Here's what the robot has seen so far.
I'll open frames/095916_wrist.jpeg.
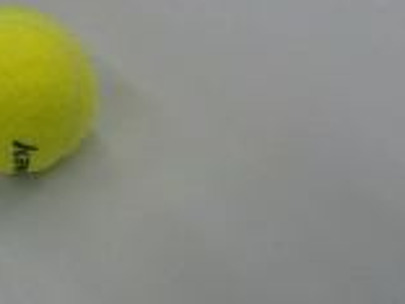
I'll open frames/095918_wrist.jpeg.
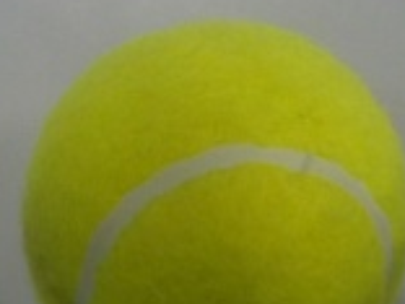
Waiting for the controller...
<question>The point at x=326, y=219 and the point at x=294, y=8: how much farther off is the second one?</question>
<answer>Seen from the camera, the point at x=294, y=8 lies further off than the point at x=326, y=219 by about 7.1 cm.</answer>
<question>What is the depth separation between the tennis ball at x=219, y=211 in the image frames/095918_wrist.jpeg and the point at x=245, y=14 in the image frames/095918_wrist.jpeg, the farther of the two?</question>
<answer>From the camera, the point at x=245, y=14 in the image frames/095918_wrist.jpeg is more distant than the tennis ball at x=219, y=211 in the image frames/095918_wrist.jpeg by 7.3 cm.</answer>
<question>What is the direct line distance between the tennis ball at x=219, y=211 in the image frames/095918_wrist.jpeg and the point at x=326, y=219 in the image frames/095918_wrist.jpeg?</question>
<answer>The segment joining the tennis ball at x=219, y=211 in the image frames/095918_wrist.jpeg and the point at x=326, y=219 in the image frames/095918_wrist.jpeg has a length of 1.4 cm.</answer>
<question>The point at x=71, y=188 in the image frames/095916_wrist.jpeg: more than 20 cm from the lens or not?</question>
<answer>Yes.</answer>
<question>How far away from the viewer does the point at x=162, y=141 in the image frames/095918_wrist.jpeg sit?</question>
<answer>The depth of the point at x=162, y=141 in the image frames/095918_wrist.jpeg is 7.4 cm.</answer>
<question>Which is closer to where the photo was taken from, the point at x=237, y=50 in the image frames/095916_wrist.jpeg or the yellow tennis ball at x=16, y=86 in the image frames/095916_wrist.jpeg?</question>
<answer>Comparing the point at x=237, y=50 in the image frames/095916_wrist.jpeg with the yellow tennis ball at x=16, y=86 in the image frames/095916_wrist.jpeg, the nearer to the camera is the yellow tennis ball at x=16, y=86 in the image frames/095916_wrist.jpeg.</answer>
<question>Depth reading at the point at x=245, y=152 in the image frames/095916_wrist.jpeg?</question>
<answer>The distance from the camera to the point at x=245, y=152 in the image frames/095916_wrist.jpeg is 26.5 cm.</answer>
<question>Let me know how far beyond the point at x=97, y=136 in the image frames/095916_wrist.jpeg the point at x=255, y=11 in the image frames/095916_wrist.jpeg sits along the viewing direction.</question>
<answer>The range offset of the point at x=255, y=11 in the image frames/095916_wrist.jpeg beyond the point at x=97, y=136 in the image frames/095916_wrist.jpeg is 6.6 cm.</answer>
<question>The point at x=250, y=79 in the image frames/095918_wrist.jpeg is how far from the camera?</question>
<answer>The camera is separated from the point at x=250, y=79 in the image frames/095918_wrist.jpeg by 7.8 cm.</answer>
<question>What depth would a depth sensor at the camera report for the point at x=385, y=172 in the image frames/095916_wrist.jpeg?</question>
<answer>The distance between the lens and the point at x=385, y=172 in the image frames/095916_wrist.jpeg is 26.2 cm.</answer>
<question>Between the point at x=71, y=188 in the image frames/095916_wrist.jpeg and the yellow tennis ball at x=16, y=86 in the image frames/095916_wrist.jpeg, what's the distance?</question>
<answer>The actual distance between the point at x=71, y=188 in the image frames/095916_wrist.jpeg and the yellow tennis ball at x=16, y=86 in the image frames/095916_wrist.jpeg is close to 5.9 cm.</answer>
